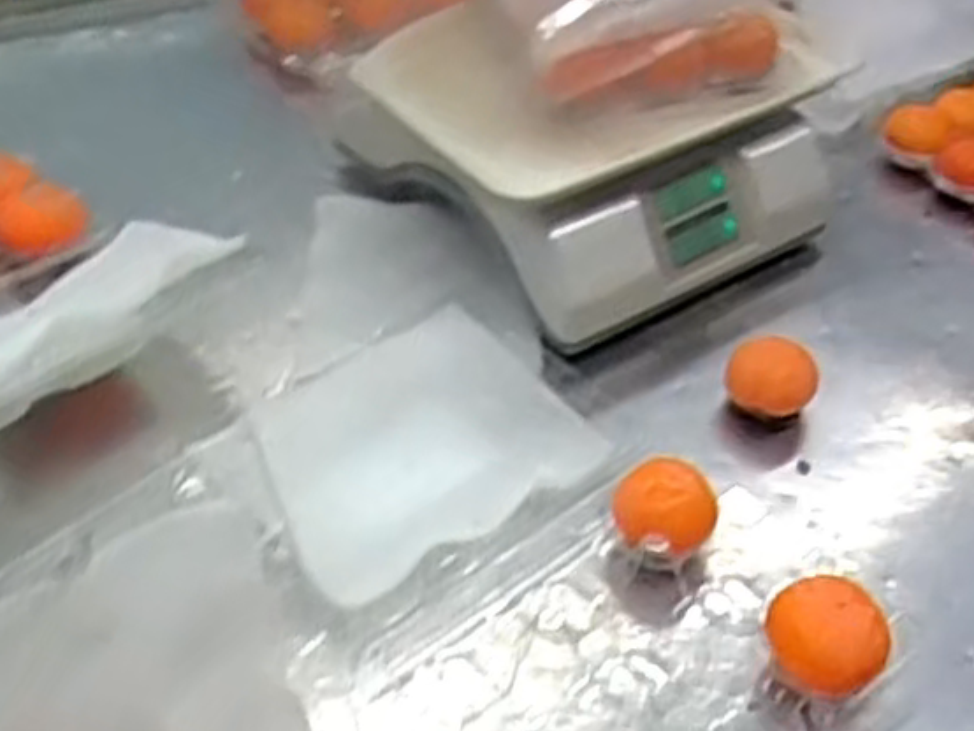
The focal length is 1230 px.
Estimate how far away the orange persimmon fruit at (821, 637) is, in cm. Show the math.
Opposite edges: (765, 637), (892, 637)
True size ≈ 6.1 cm
Size in the image = 892 - 765 = 127 px
Distance from the camera = focal length × true size / size in the image = 1230 × 6.1 / 127 = 59.1 cm
